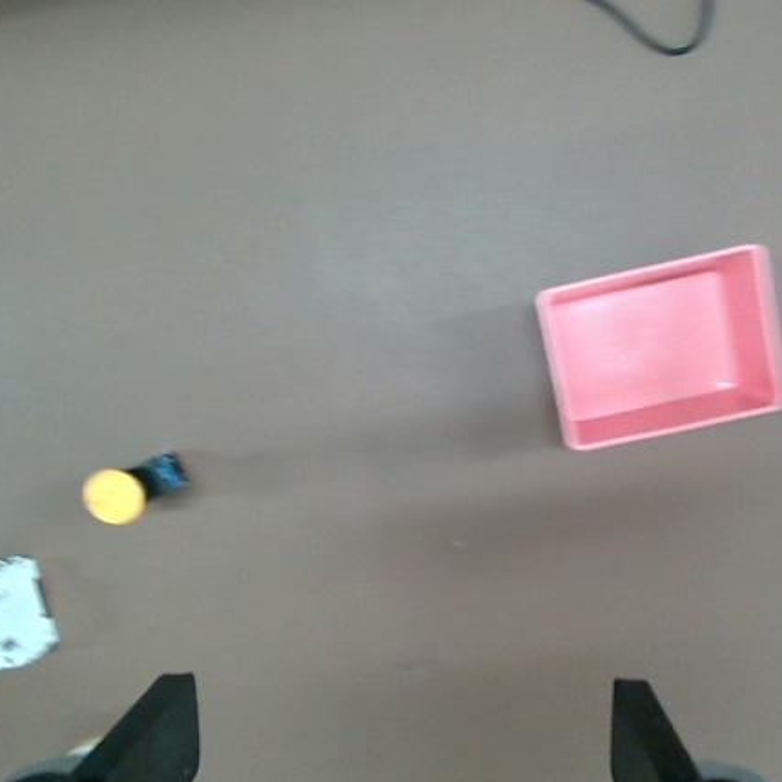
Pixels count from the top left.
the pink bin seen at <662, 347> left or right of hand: right
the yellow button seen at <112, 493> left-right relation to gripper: left
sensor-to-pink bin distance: 52.5 cm
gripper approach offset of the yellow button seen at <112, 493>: 32.8 cm
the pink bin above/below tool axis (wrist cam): up by 8.6 cm
